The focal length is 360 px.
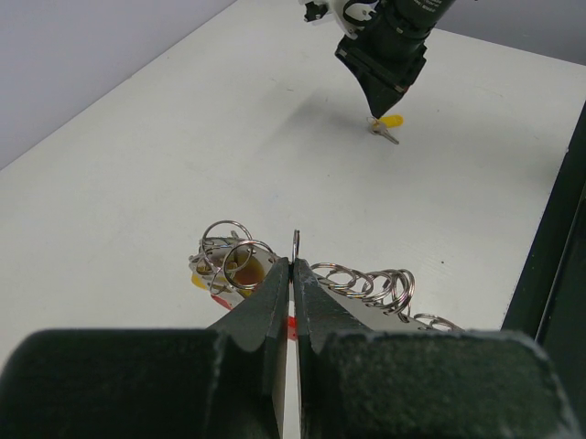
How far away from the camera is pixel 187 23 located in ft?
2.33

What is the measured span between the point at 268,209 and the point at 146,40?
0.44 metres

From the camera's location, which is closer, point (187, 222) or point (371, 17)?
point (371, 17)

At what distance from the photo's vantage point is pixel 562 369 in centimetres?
34.0

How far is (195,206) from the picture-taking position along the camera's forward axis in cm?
48.1

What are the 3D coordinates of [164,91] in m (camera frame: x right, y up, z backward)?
(-0.229, 0.233, -0.625)

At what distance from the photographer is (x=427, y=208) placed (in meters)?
0.46

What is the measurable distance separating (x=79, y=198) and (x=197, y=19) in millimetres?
458

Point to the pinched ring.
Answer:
[295,245]

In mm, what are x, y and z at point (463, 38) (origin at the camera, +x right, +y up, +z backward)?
(310, 343, -654)

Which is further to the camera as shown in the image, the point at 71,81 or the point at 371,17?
the point at 71,81

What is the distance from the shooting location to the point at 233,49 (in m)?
0.69

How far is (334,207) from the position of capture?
46.5 centimetres

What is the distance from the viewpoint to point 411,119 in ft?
1.79

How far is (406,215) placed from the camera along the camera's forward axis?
0.45m

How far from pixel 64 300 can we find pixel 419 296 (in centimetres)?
40.5

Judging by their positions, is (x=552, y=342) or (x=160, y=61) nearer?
(x=552, y=342)

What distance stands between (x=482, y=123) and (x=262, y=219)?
0.36 meters
